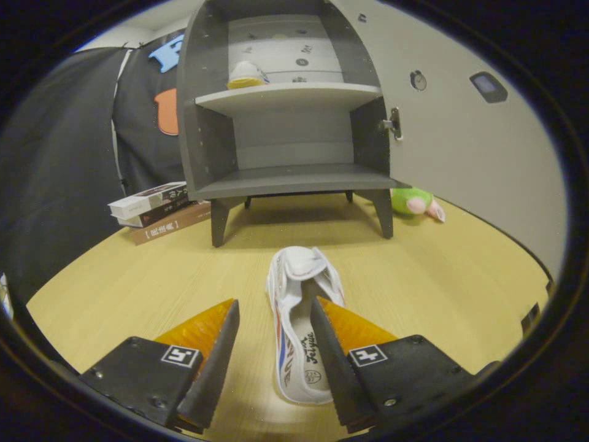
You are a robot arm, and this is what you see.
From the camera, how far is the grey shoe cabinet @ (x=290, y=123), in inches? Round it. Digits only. 19
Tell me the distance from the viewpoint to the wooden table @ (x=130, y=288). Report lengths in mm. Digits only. 237
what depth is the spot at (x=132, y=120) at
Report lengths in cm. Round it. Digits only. 59
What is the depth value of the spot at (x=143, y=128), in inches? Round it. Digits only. 25
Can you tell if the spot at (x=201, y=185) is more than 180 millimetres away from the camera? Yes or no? Yes.
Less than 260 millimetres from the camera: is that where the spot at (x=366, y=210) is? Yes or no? No.
